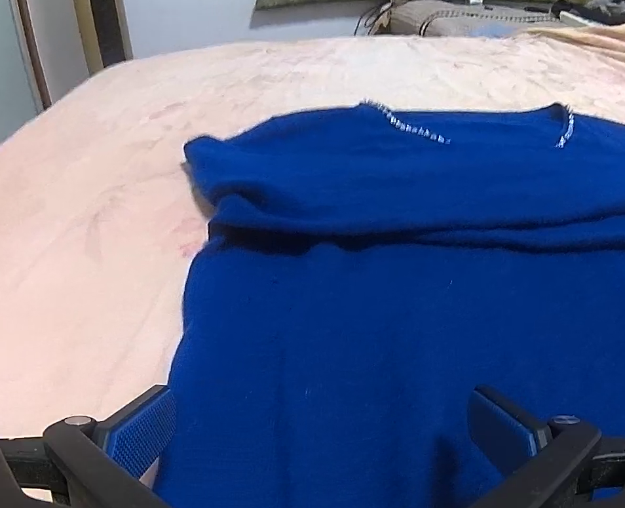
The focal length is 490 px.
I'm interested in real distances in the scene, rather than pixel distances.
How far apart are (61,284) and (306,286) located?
15.2 cm

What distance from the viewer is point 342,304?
0.232 metres

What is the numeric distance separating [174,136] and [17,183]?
161mm

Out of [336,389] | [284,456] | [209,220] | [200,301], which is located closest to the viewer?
[284,456]

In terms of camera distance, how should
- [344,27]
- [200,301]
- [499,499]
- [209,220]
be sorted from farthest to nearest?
[344,27] → [209,220] → [200,301] → [499,499]

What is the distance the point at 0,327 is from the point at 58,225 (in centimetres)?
10.7

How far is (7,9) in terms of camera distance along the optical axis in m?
1.123

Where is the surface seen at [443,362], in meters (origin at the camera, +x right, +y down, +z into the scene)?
(0.055, 0.045, 0.199)

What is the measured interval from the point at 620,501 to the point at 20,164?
1.768 ft

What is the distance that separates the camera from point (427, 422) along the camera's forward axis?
17.4 cm

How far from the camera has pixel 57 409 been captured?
0.195 metres

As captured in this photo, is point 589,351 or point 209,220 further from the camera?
point 209,220

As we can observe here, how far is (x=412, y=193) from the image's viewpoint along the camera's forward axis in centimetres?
30.1

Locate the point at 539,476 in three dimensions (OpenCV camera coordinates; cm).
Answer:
(4.0, 3.8, 7.2)

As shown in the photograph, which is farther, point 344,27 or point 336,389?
point 344,27

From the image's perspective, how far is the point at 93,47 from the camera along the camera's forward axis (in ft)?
3.718

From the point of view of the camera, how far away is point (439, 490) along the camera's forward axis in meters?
0.148

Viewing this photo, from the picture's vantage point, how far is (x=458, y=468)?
0.508 feet

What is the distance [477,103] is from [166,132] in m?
0.316

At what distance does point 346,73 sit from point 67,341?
46.6 centimetres

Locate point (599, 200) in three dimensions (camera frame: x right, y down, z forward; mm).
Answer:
(189, -37, 282)

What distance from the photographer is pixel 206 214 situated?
1.054 feet
